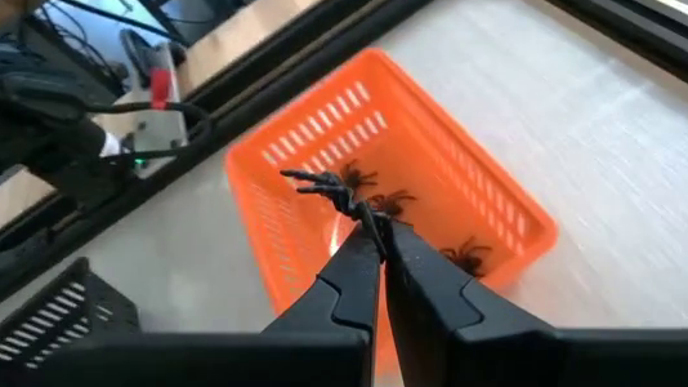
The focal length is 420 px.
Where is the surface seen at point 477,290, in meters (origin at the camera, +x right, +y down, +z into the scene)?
(0.023, 0.016, 0.072)

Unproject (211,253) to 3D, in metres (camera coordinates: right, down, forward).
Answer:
(-0.093, 0.042, 0.297)

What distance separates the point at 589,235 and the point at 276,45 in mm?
280

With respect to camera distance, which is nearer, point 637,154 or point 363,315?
point 363,315

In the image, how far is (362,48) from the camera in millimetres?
332

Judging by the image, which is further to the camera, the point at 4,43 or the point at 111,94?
the point at 111,94

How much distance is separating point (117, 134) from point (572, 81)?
0.373 metres

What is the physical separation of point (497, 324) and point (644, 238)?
168 millimetres

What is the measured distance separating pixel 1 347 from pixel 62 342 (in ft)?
0.109

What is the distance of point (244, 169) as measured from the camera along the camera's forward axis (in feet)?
0.820

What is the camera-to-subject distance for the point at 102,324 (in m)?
0.240

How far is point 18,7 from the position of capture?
1.096 meters

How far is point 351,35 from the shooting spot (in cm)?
32.6

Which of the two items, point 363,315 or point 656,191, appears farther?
point 656,191

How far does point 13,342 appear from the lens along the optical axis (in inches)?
10.91

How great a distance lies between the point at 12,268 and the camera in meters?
0.355

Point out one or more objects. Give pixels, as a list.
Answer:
- orange tray (436, 155)

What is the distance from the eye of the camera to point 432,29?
313 mm
